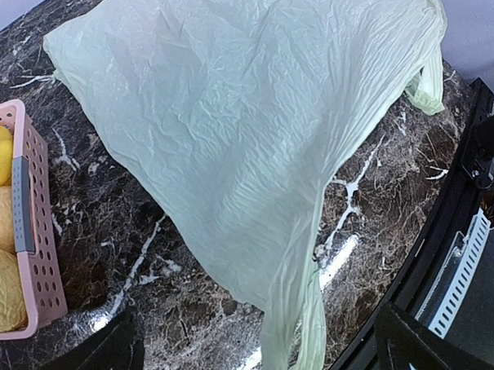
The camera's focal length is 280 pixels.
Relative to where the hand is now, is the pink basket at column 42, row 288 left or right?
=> Left.
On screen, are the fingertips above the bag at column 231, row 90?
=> No.
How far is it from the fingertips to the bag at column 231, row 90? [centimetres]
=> 10.9 centimetres.
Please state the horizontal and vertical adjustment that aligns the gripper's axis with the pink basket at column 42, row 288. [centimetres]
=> Left: 18.2 centimetres, down: 7.2 centimetres.
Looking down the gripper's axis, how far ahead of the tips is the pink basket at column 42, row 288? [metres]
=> 0.060 metres.
